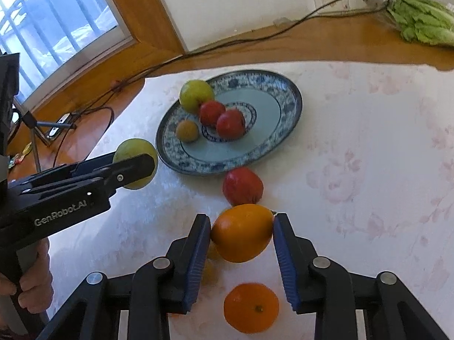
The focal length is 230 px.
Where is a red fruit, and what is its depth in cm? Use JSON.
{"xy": [241, 186], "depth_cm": 17.7}
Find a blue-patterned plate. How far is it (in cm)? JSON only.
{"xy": [270, 101], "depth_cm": 26.4}
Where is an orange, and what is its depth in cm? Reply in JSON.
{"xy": [251, 307], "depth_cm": 11.7}
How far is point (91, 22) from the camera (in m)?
0.56
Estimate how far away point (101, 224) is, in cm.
22.6
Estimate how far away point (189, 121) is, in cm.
24.9
